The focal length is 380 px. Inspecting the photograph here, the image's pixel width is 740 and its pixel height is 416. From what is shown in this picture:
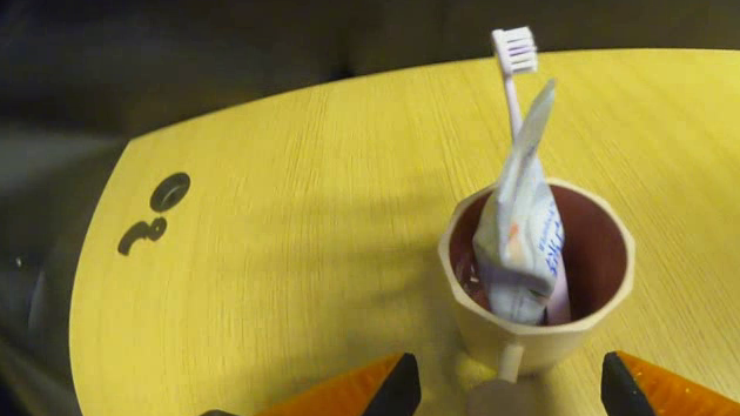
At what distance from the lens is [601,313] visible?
0.106 metres

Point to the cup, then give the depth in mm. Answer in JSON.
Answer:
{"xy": [600, 262], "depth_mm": 137}

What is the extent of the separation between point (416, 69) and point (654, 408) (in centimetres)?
41.2

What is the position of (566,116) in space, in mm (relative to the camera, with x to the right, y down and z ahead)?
(180, -100, 309)

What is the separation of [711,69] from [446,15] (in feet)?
1.239

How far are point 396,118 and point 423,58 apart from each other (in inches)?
3.52

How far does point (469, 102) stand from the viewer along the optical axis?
34.7 cm

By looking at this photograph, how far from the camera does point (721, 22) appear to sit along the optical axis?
0.271 metres

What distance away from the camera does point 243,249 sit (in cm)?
29.0

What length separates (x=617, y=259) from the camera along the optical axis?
0.408ft

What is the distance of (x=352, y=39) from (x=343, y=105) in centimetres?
7.8

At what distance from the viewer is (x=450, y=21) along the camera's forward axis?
32.6 cm

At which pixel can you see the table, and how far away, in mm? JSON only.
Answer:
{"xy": [259, 281], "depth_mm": 267}

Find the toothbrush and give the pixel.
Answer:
(511,49)

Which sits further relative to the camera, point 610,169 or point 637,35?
point 637,35

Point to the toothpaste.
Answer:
(520, 228)

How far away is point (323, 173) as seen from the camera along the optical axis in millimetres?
325

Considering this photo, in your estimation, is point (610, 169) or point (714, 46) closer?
point (610, 169)

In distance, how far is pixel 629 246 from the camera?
117 millimetres

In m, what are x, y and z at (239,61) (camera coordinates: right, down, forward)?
(-0.150, -0.162, 0.351)
